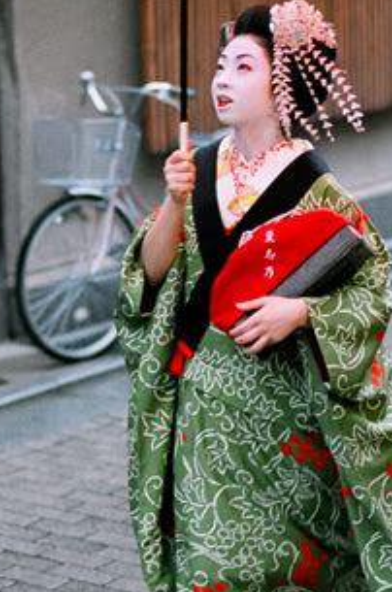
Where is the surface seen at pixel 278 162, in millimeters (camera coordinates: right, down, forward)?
(233, -378, 5360)

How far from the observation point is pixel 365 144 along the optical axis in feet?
45.2

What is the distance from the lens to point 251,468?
17.7 feet

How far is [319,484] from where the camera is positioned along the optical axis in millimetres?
5486

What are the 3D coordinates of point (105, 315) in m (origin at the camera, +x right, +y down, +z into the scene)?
(-0.53, 0.11, 10.97)

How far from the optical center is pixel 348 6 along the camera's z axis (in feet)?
43.0

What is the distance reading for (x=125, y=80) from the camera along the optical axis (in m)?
11.2

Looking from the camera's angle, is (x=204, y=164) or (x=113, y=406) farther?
(x=113, y=406)

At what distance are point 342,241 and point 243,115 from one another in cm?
45

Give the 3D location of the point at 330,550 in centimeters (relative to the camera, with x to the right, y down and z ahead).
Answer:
(40, 75, 555)

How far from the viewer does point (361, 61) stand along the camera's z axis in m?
13.3

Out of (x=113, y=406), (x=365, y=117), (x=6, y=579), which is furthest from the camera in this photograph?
(x=365, y=117)

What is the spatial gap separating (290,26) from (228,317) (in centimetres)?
83

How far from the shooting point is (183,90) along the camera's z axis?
5553 mm

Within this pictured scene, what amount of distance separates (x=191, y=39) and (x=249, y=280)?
614 centimetres

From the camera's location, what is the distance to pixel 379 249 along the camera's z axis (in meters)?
5.48

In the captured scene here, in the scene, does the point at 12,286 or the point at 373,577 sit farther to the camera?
the point at 12,286

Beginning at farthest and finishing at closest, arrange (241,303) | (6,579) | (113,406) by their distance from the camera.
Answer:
(113,406) → (6,579) → (241,303)

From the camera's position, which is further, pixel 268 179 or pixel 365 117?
pixel 365 117

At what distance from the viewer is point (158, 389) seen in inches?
220

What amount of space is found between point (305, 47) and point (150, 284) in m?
0.84

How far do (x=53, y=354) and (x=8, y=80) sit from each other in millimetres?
1525

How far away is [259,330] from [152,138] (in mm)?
6175
